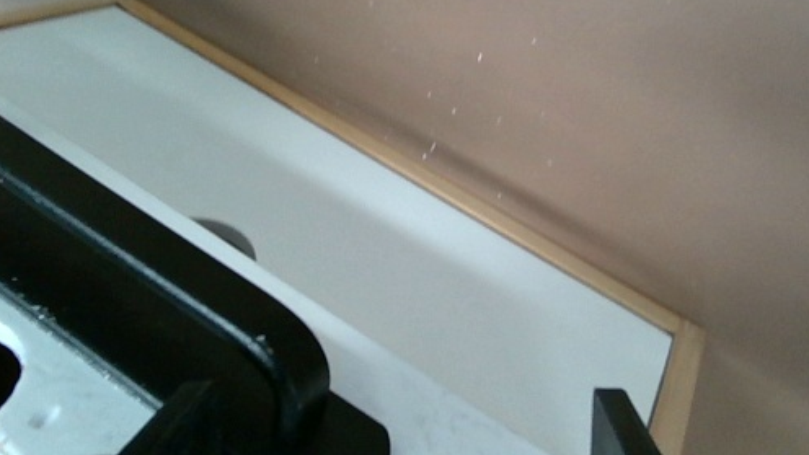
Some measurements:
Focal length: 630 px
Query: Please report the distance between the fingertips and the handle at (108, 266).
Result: 8.1 centimeters
